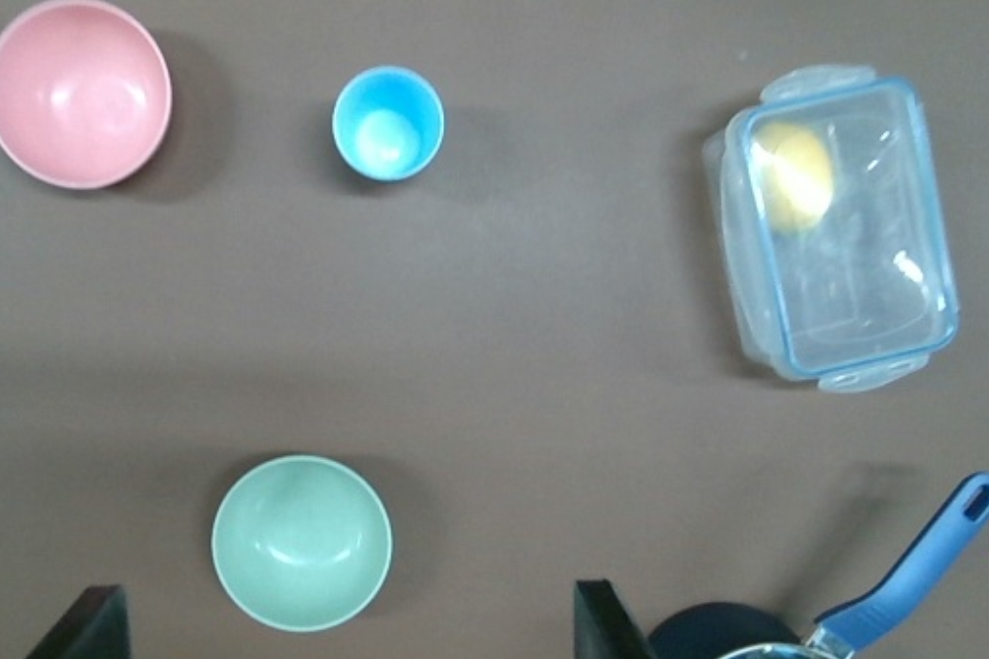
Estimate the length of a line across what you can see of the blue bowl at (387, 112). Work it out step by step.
Actual span: about 8.7 cm
Opposite edges: (388, 67), (388, 180)
Span in the image = 180 - 67 = 113 px
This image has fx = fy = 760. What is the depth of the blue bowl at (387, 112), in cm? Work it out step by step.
Depth = focal length * actual span / span in the image = 760 * 8.7 / 113 = 58.5 cm
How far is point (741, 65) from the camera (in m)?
0.600
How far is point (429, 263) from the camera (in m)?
0.605
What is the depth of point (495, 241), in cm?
60.5
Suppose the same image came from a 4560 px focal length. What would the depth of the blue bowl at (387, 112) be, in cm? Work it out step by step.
Depth = focal length * actual span / span in the image = 4560 * 8.7 / 113 = 351.1 cm
